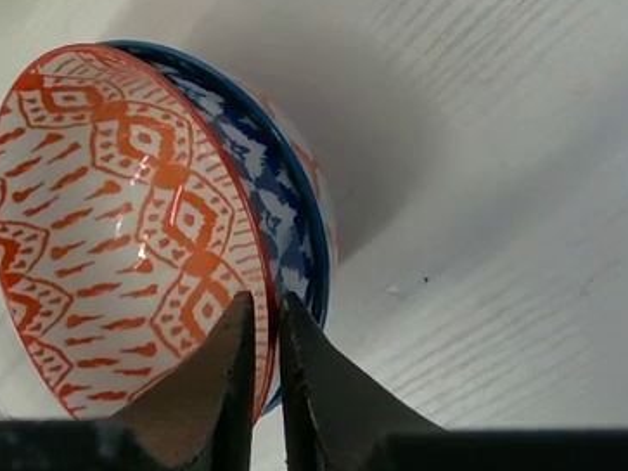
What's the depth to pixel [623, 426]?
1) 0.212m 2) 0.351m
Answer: 1)
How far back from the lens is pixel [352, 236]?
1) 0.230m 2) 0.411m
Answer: 1)
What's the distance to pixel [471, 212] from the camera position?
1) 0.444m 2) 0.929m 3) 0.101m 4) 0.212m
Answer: 4)
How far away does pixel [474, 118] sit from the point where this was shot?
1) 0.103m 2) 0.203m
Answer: 2)
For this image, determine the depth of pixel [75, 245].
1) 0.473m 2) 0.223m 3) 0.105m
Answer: 2)
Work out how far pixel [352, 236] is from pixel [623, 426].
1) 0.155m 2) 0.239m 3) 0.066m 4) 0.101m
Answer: 4)
